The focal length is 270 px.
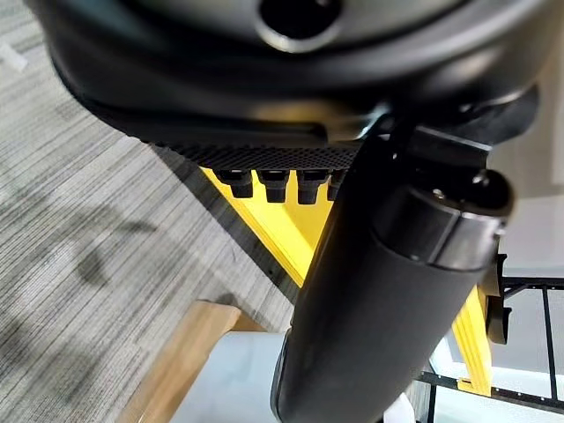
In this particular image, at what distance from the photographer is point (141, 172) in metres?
0.633

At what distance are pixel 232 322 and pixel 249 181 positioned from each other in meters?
0.475

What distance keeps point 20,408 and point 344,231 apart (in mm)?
708

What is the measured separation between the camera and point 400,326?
0.211 feet

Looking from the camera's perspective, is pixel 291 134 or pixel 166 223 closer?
pixel 291 134

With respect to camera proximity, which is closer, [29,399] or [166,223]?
[29,399]

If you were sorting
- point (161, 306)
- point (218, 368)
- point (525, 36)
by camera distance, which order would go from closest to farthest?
point (525, 36), point (218, 368), point (161, 306)

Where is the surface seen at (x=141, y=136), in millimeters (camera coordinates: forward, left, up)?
(63, 35, 21)

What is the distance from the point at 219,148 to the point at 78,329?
65.4cm

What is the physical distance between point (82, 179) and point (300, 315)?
0.656 metres

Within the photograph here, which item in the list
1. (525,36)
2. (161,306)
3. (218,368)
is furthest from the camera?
(161,306)

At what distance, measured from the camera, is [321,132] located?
0.200ft

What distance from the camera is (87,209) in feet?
1.832

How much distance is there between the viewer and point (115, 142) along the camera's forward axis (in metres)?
0.598

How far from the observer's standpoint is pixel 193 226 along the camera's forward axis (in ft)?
2.365

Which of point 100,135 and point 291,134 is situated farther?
point 100,135

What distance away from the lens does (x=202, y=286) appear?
2.415 feet

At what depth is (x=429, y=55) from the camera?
0.045 m

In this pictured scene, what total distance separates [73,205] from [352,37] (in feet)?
2.209

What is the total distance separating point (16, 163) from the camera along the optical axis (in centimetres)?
48.6

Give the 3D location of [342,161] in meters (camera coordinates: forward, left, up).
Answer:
(0.093, -0.017, 0.022)

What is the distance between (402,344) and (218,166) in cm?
8.0

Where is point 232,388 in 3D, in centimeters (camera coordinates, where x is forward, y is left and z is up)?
(40.8, 9.2, -24.7)
